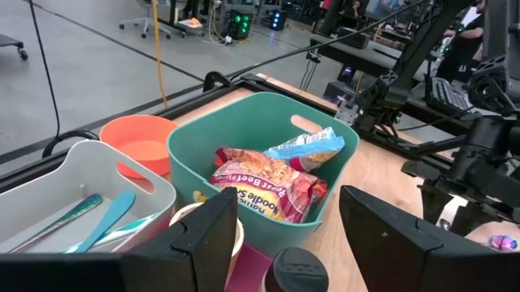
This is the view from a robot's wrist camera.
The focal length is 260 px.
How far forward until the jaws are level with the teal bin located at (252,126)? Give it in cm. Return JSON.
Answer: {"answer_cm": 35.0}
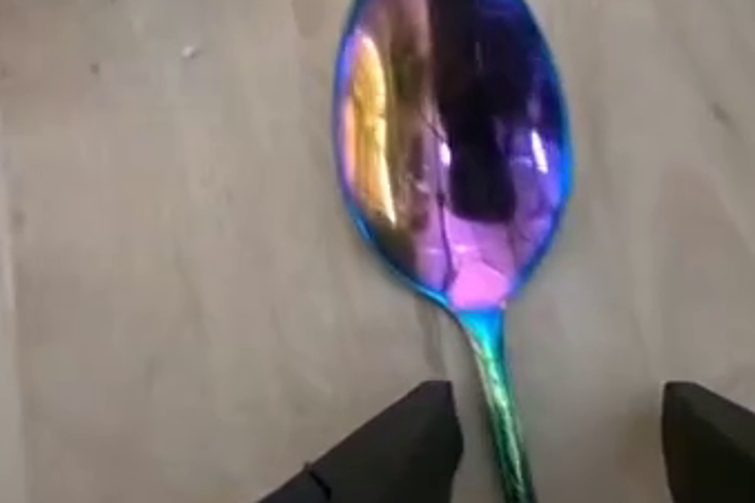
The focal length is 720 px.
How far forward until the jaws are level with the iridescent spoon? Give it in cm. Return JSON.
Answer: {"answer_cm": 0.9}
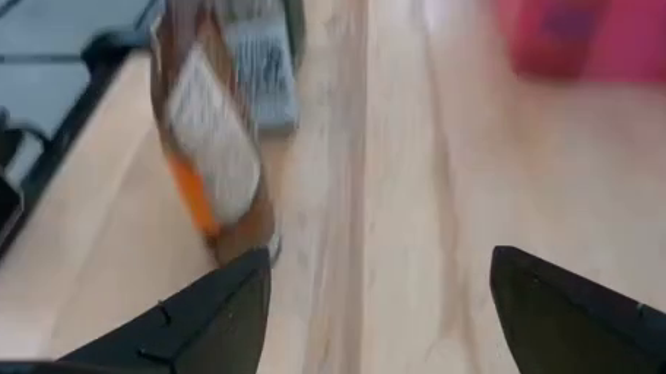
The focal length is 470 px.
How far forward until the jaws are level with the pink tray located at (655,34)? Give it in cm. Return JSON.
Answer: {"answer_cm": 18.4}
